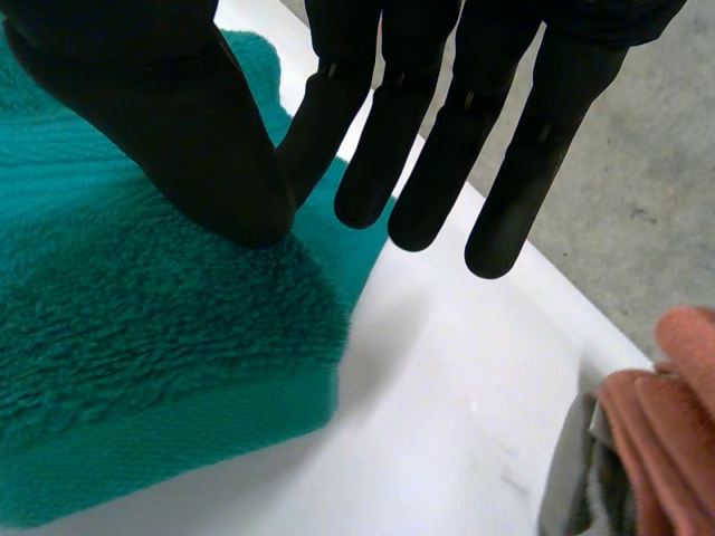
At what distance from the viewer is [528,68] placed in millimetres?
491

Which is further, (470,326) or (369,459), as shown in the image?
(470,326)

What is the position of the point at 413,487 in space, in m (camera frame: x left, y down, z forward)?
(-0.025, 0.093, 0.182)

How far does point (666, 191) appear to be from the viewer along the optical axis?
45.9cm

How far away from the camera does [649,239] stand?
47.9 centimetres

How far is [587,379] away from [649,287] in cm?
22.6

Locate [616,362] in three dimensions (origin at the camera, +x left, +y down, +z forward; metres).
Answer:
(-0.247, 0.092, 0.410)

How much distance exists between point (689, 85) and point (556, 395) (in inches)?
13.75

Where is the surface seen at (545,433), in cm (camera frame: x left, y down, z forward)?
(-11.4, 10.1, 26.0)

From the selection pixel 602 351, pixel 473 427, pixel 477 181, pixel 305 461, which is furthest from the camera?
pixel 477 181

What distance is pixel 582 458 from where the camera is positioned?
239mm

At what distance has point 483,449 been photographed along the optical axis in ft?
0.722

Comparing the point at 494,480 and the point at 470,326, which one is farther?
the point at 470,326

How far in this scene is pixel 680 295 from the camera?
480mm

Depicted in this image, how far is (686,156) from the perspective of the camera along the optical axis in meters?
0.442

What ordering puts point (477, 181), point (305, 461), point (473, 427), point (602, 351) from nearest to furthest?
point (305, 461), point (473, 427), point (602, 351), point (477, 181)

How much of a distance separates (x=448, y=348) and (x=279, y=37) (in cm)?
43.1

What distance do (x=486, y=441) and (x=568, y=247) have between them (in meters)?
0.372

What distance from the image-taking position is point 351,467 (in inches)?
6.82

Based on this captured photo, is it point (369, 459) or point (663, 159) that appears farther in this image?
point (663, 159)

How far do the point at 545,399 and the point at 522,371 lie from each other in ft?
0.074

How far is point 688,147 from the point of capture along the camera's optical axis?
0.438 m

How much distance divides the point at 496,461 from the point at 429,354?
6.3 cm
